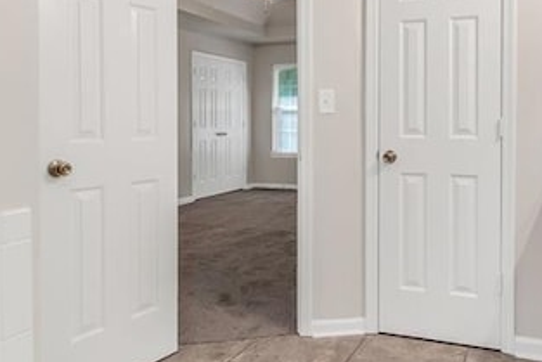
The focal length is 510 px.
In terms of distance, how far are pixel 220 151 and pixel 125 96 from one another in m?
5.39

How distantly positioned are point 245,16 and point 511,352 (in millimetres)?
5379

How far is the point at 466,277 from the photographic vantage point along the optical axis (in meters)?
2.30

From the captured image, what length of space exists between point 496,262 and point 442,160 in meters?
0.52

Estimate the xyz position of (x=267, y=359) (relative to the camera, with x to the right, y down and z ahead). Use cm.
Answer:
(1, 77, 235)

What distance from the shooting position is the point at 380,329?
253cm

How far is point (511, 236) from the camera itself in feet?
7.13

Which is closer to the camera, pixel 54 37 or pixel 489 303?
pixel 54 37

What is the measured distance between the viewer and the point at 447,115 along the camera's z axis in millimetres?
2238

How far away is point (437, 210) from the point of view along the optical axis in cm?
232

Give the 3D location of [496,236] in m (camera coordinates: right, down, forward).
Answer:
(1.03, 0.25, 2.21)

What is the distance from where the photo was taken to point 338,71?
2.41m

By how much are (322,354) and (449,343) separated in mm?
595

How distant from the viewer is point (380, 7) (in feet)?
7.64

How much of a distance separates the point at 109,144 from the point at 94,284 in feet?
1.78

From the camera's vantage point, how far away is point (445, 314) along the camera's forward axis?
2.36 metres

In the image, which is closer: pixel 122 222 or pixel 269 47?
pixel 122 222

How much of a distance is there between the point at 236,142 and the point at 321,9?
554cm

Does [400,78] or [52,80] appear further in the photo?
[400,78]

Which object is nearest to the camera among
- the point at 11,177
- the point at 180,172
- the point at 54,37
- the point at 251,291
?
the point at 11,177

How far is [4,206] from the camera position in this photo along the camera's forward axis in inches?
37.3

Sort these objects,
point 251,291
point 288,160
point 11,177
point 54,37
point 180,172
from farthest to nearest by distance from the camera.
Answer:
1. point 288,160
2. point 180,172
3. point 251,291
4. point 54,37
5. point 11,177

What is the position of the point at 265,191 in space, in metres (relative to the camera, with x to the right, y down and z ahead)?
(-0.03, 0.13, 7.82)
